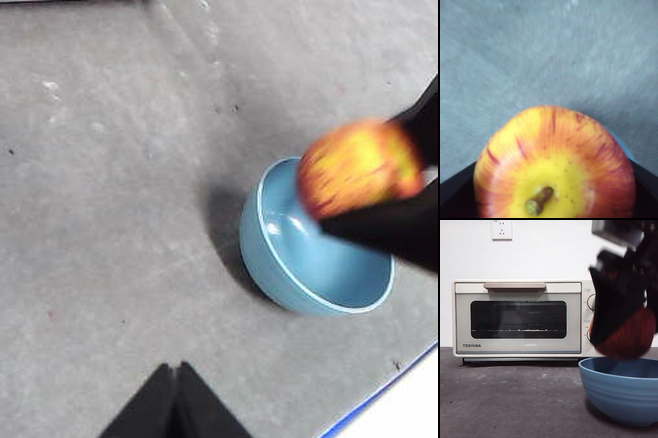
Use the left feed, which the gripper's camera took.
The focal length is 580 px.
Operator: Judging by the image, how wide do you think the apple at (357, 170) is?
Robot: 0.049 m
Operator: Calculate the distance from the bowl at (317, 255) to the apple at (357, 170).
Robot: 0.148 m
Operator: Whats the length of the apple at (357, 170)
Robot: 0.069 m
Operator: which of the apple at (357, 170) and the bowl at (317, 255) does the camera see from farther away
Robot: the bowl
